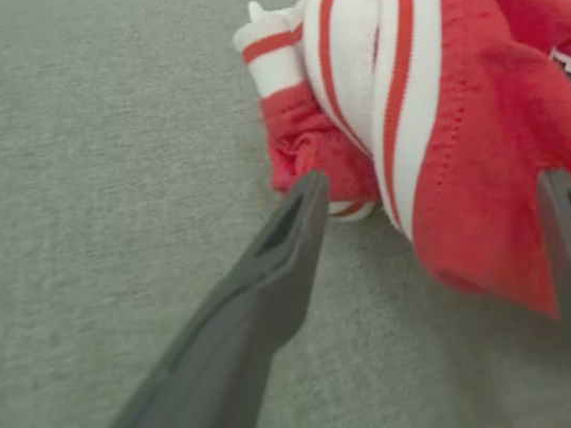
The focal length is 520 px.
> If you measured from the camera, would the spot at pixel (418, 354) or the spot at pixel (74, 270) be closer?
the spot at pixel (418, 354)
> Can you tell how much farther the camera is from the spot at pixel (94, 100) than from the spot at pixel (187, 198)?
~1.3 inches
> Along the viewing direction, how far away is the spot at pixel (139, 54)?
~8.5 inches
> The spot at pixel (372, 136) and the spot at pixel (74, 270): distance?
~3.3 inches
